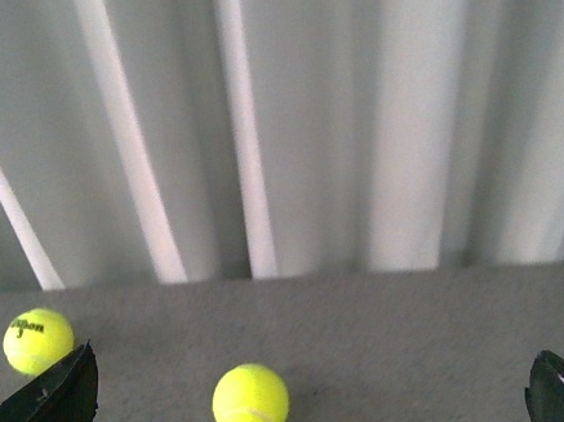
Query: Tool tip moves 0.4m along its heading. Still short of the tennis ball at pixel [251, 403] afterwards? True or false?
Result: False.
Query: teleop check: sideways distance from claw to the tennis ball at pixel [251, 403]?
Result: 0.020m left.
